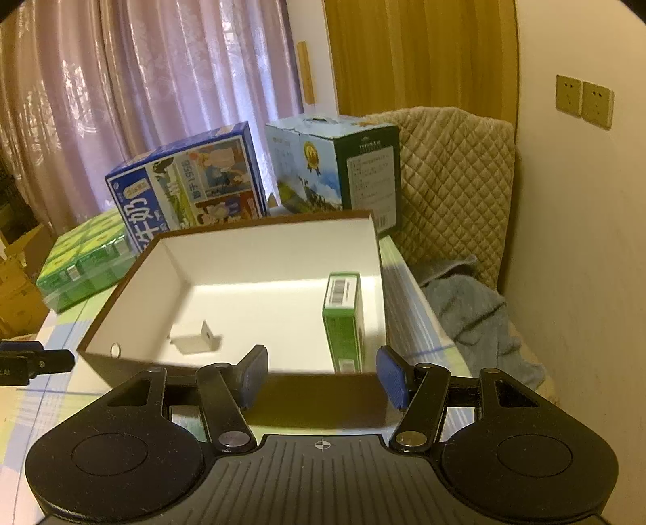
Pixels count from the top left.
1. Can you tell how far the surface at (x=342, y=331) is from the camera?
27.1 cm
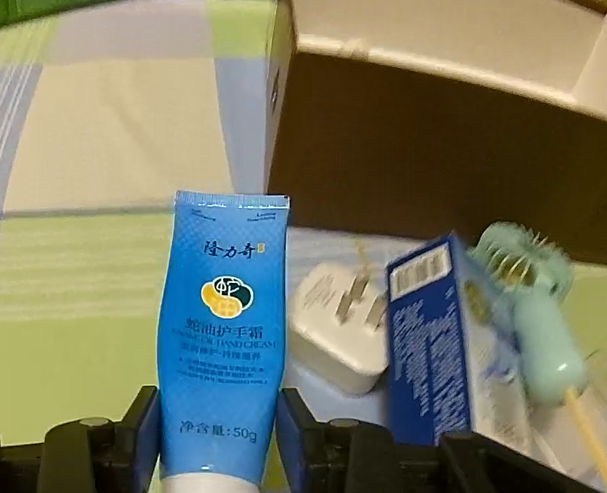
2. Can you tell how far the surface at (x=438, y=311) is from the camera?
22.3 cm
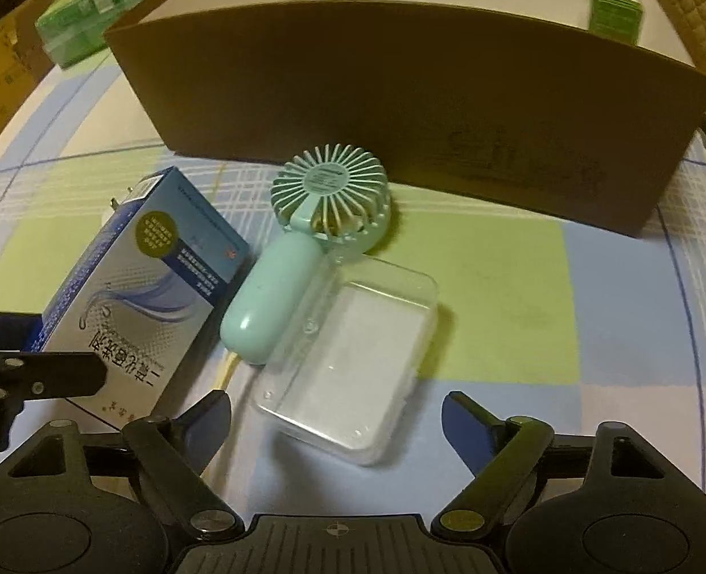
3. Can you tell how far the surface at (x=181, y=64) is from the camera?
21.5 cm
